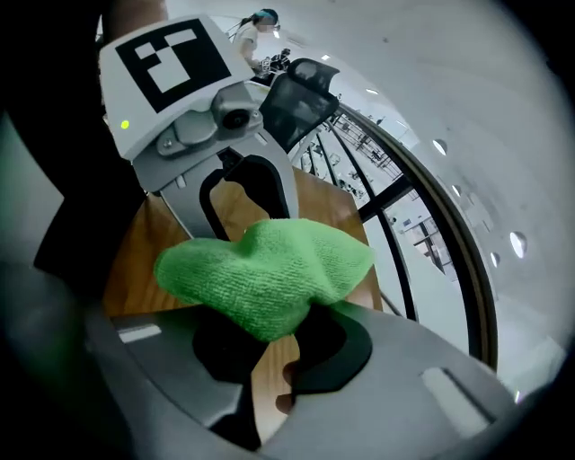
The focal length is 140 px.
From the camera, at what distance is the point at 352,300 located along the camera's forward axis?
0.913ft

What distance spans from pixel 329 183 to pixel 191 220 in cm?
49.3

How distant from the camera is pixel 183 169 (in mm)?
92

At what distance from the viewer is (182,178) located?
9.4 cm

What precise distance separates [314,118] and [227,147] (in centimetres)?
74.6

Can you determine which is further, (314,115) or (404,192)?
(314,115)

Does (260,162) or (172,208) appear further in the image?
(260,162)

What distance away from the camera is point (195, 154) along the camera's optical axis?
0.095 metres

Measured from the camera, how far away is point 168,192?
0.290 feet

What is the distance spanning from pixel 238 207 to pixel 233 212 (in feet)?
0.055

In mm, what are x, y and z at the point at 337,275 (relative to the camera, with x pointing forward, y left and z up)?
(68, -26, -28)

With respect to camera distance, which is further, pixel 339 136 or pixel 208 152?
pixel 339 136

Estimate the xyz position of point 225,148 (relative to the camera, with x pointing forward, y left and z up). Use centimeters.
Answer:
(10.7, 5.7, 6.9)

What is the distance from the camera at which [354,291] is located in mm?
294

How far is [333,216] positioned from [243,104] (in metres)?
0.374

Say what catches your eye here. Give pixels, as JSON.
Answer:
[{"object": "cloth", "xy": [269, 269]}]

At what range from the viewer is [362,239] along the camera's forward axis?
41.9 centimetres

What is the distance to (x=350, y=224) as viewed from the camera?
0.429 metres
